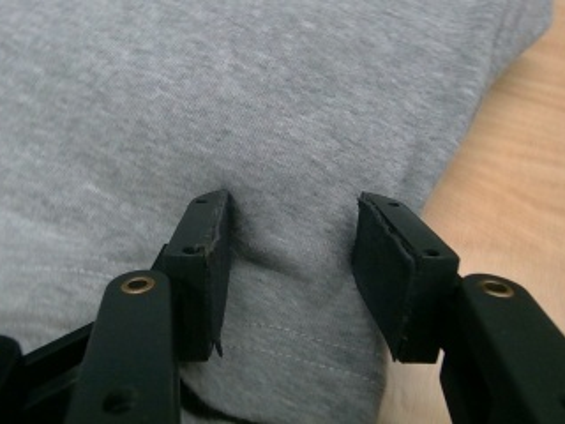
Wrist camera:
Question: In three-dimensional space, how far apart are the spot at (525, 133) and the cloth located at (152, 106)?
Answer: 129 millimetres

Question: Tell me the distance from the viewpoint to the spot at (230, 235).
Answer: 96 millimetres

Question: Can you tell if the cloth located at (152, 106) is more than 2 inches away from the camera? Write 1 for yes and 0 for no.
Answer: 1

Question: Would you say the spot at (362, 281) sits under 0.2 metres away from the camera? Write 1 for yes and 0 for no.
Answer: 1

